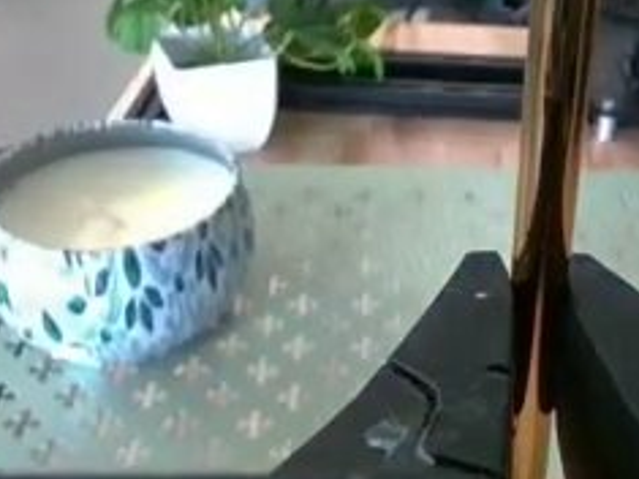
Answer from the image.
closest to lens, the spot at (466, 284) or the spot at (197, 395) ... The spot at (466, 284).
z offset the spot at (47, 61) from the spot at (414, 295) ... 100.7 inches.
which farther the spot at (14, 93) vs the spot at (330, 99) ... The spot at (14, 93).
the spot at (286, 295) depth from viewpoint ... 9.2 inches.
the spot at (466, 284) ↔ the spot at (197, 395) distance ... 4.8 inches.
